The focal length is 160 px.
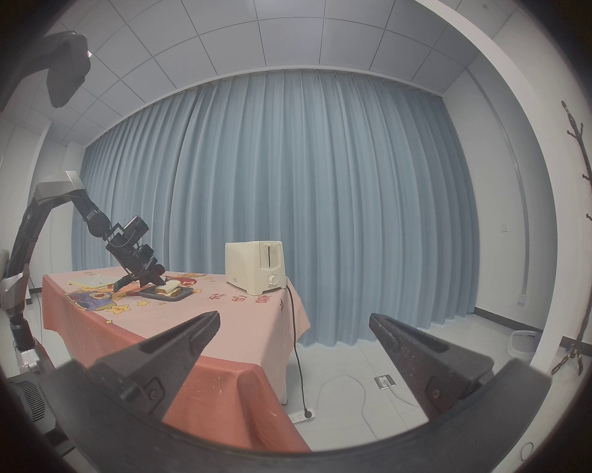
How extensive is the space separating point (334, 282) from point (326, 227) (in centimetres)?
44.0

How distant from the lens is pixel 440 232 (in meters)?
1.195

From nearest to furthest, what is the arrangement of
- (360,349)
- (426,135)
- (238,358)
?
(238,358), (360,349), (426,135)

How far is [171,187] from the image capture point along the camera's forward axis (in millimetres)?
1289

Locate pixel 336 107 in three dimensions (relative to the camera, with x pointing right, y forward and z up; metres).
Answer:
(0.419, 1.308, 1.288)

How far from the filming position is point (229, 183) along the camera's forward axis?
1.283 meters

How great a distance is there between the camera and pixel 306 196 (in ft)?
4.137

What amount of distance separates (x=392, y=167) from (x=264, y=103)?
139.3cm

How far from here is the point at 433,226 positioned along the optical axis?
1191 mm

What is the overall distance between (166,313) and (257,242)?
0.998ft

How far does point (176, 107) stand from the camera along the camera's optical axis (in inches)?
52.63

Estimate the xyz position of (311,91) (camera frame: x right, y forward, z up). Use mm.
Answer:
(181, 1332, 1524)

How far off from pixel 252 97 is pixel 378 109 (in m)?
1.337

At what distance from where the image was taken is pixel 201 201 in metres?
1.316

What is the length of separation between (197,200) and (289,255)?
95.9cm

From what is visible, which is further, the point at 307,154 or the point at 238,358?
the point at 307,154

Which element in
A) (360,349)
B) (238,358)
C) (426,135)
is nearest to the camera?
(238,358)

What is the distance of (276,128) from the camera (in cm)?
131.2

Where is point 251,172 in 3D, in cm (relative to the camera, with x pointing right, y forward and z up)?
(-36.8, 129.5, 54.3)

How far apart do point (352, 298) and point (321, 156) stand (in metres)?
1.215

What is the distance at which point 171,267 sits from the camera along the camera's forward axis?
1222 mm

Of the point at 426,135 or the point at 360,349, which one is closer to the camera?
the point at 360,349

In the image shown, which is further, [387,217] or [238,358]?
[387,217]
